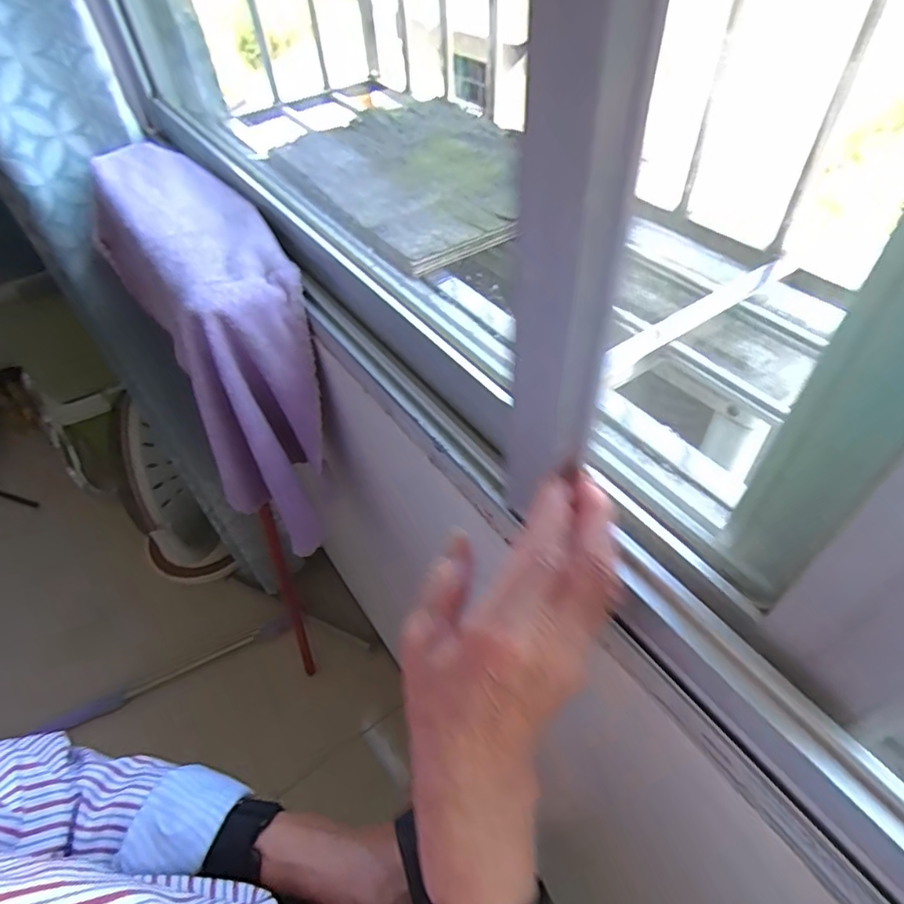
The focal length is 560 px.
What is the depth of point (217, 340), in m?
0.57
